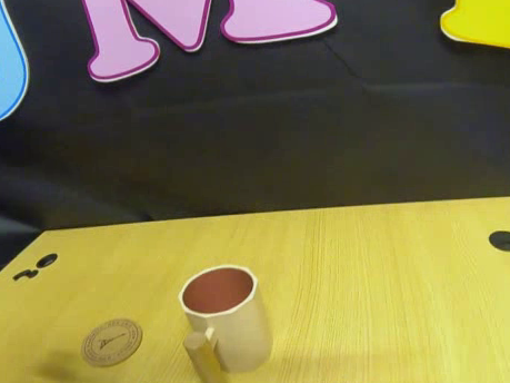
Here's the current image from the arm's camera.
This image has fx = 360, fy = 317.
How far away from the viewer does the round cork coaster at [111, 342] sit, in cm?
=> 43.9 cm.
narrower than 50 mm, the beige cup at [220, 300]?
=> No
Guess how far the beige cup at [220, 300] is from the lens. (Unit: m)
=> I'd say 0.379 m.
